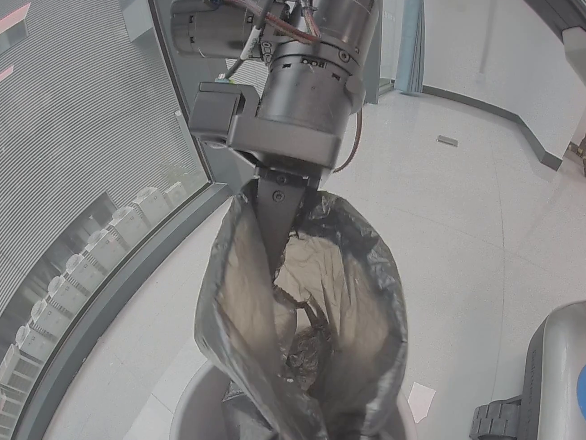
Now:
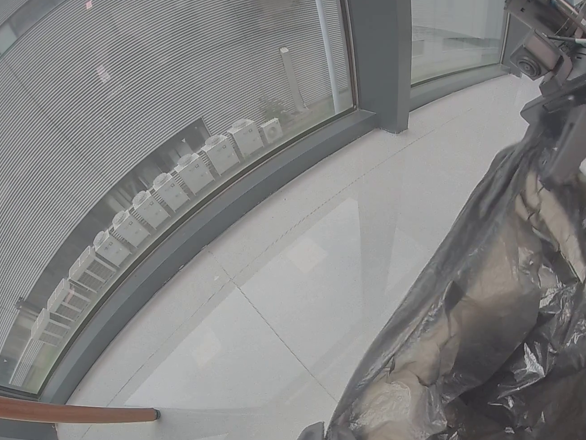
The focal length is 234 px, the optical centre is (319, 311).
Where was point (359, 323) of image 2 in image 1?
hidden
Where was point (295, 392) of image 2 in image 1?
hidden
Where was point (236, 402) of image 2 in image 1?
out of view
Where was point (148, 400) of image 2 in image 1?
out of view
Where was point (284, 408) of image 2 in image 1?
out of view
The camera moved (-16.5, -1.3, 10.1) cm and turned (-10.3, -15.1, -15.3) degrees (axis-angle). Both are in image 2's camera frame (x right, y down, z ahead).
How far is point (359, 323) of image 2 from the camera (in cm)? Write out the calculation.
In image 1: hidden, so can't triangulate
Depth by eye ≈ 40.2 cm
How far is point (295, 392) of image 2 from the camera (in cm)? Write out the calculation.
In image 1: hidden, so can't triangulate
Depth by eye ≈ 37.4 cm
